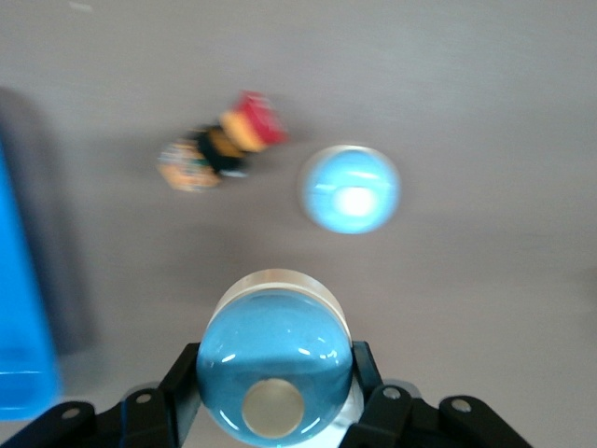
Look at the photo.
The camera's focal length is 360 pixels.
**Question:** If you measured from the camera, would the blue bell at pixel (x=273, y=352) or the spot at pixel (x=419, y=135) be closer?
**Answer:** The nearer one is the blue bell at pixel (x=273, y=352).

